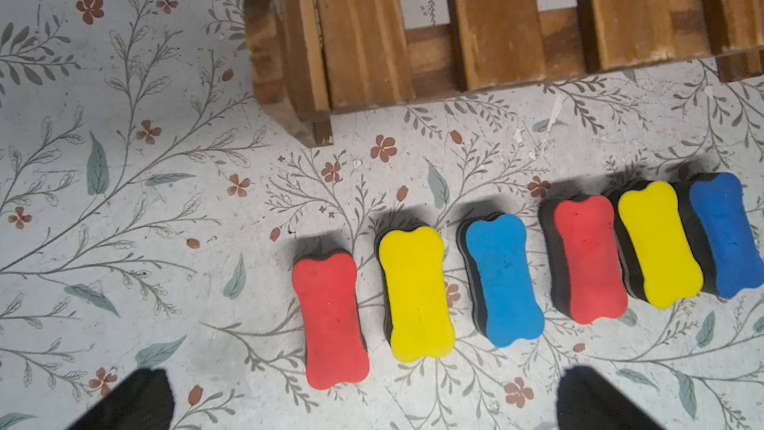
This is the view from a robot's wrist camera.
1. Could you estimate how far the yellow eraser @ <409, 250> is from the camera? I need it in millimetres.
240 millimetres
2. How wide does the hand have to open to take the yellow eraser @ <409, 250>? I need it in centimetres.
3.4 centimetres
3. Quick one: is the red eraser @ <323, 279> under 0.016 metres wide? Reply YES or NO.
NO
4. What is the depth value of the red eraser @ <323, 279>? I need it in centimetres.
23.5 centimetres
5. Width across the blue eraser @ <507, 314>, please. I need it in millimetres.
35 millimetres
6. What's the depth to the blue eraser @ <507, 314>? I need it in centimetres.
24.2 centimetres
